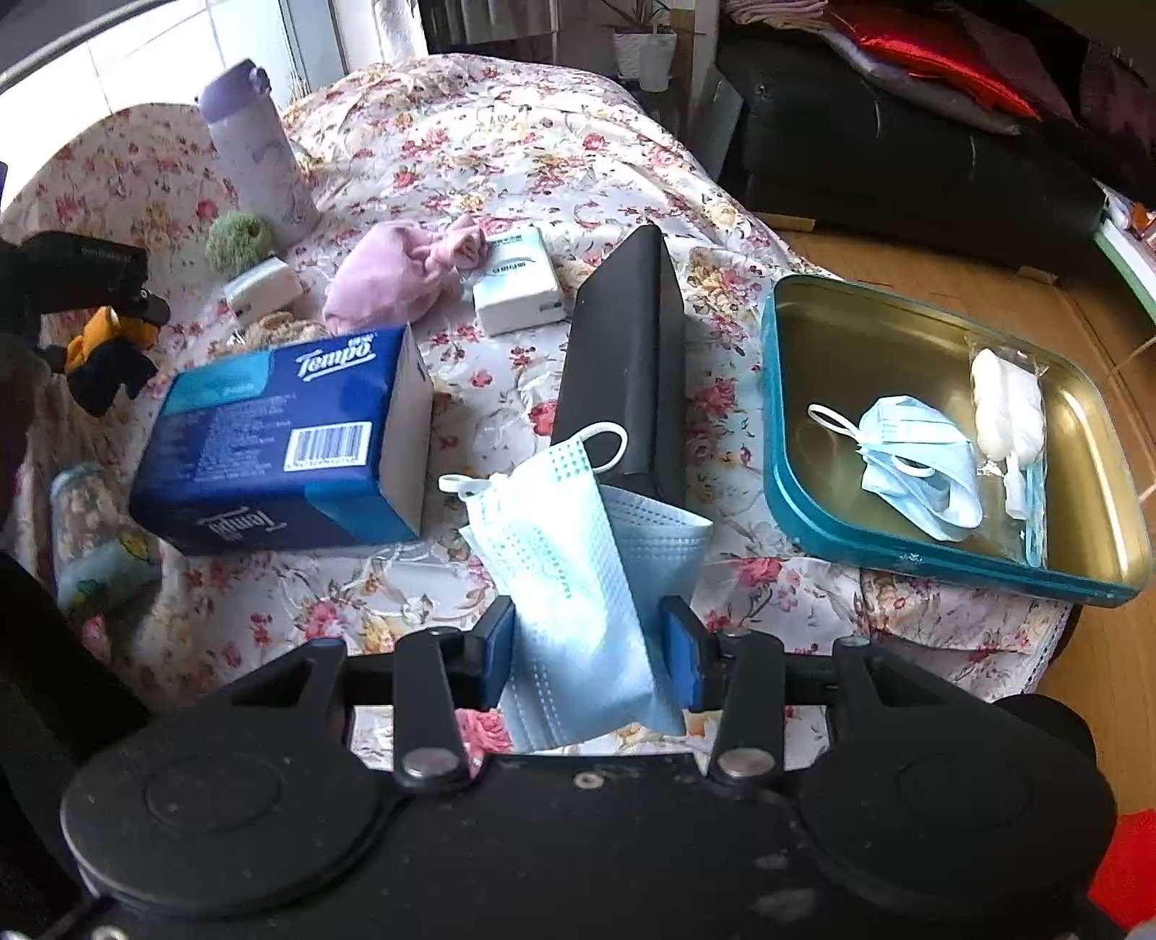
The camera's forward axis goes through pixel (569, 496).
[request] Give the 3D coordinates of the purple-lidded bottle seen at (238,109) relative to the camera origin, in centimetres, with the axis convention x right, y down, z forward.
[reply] (-28.0, -29.0, 28.2)
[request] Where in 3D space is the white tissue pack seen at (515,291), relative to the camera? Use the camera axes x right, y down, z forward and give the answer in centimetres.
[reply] (-4.4, -10.5, 29.4)
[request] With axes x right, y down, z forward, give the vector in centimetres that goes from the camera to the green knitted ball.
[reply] (-29.5, -19.1, 34.9)
